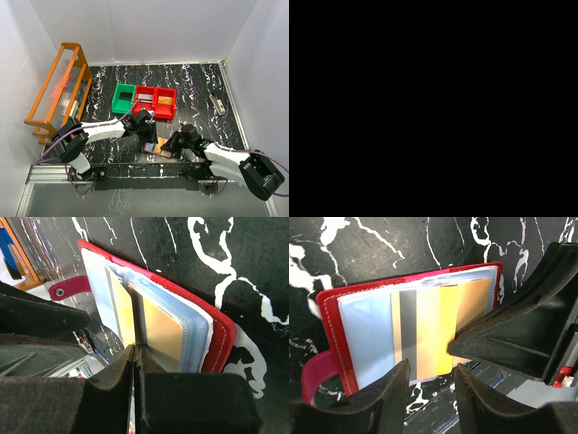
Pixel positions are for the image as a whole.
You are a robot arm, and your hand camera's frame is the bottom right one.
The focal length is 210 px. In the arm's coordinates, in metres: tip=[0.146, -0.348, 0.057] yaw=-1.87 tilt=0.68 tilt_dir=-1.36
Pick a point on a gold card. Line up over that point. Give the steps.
Gold card: at (426, 338)
Where the gripper would land: (410, 346)
Offset right in the picture: about 0.014 m
Offset up in the picture: about 0.004 m
Picture right, in the arm's axes = (cos(yaw), sin(yaw)) = (cos(-1.87), sin(-1.87)) = (-0.295, -0.956)
Picture up, in the arm's axes = (-sin(yaw), cos(yaw)) = (0.956, -0.295)
Move = offset right * picture right + offset up * picture up = 0.014 * (-0.295, -0.956) + 0.004 * (0.956, -0.295) = (0.000, -0.015) m
Goal = tip + move = (0.146, -0.348) + (0.000, -0.015) = (0.146, -0.363) m
Distance to move = sqrt(0.000^2 + (-0.015)^2) = 0.015 m
Lined up before the move (within 0.02 m)? 0.015 < 0.02, so yes
